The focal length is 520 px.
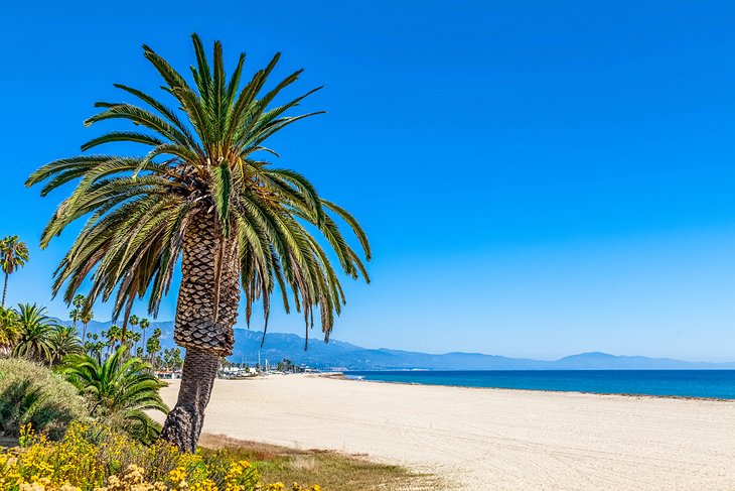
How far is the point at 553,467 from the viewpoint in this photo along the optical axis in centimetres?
1544

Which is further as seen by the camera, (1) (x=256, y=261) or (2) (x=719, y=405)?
(2) (x=719, y=405)

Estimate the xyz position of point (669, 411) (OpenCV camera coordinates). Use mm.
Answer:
(19895, 10961, 34000)

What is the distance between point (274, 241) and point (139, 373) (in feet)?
28.3

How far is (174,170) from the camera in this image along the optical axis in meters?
11.7

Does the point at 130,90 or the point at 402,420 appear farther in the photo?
the point at 402,420

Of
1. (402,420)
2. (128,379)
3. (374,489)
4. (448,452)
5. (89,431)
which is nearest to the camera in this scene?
(89,431)

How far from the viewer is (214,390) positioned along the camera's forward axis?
55.6 meters

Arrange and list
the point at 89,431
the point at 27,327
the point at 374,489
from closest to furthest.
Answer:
the point at 89,431 < the point at 374,489 < the point at 27,327

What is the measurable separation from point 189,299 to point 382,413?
79.2 ft

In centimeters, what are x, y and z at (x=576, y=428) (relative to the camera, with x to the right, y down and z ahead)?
(1013, 888, 2498)

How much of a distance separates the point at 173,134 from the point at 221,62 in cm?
200

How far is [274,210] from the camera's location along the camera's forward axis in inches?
482

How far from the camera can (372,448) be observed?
19.2 metres

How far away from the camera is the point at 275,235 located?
10.7m

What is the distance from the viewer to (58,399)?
1175cm

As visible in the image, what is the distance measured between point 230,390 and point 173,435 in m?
48.2

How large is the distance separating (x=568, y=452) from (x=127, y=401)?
14600 mm

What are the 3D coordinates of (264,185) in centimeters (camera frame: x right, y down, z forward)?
(-256, -150, 1277)

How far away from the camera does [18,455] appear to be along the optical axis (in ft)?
23.4

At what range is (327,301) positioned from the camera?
13578mm

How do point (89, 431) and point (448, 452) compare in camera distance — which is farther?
point (448, 452)

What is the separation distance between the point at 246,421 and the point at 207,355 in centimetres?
1880
